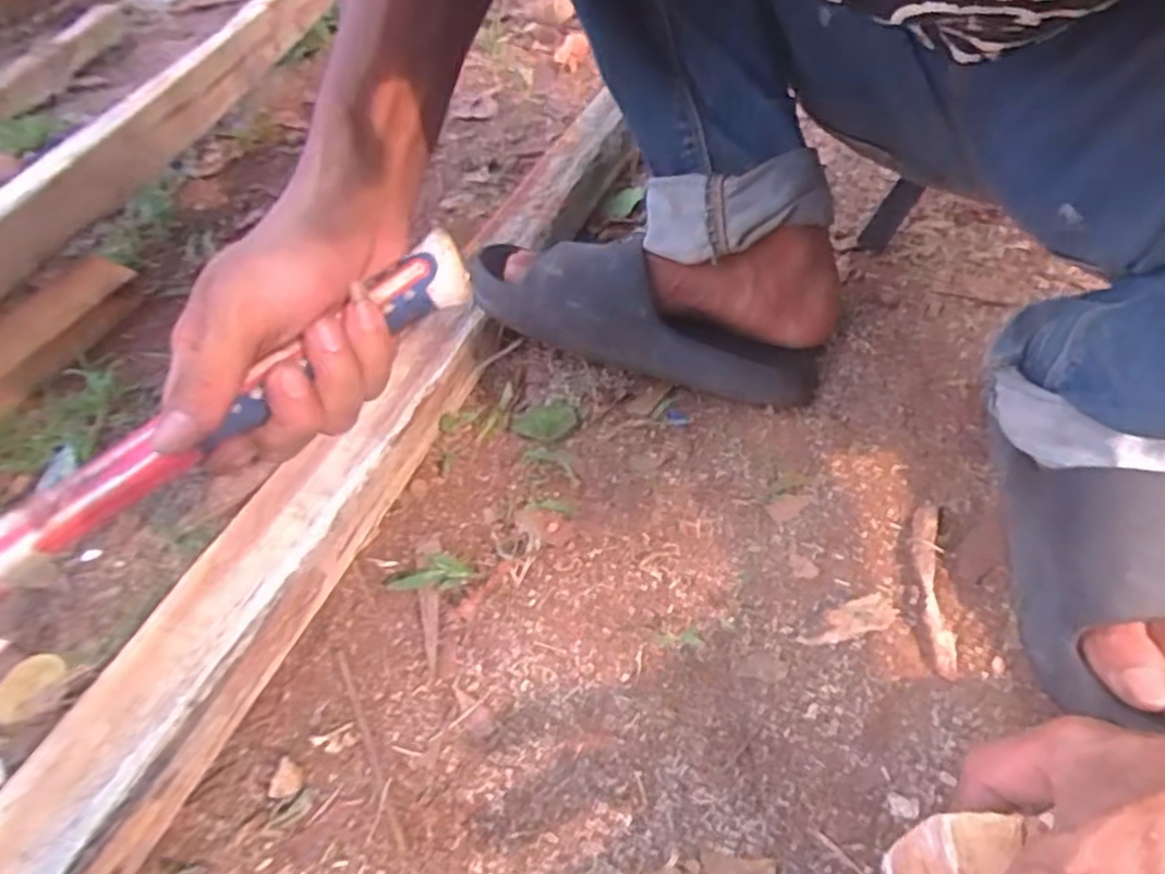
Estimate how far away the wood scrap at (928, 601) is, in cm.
40.3
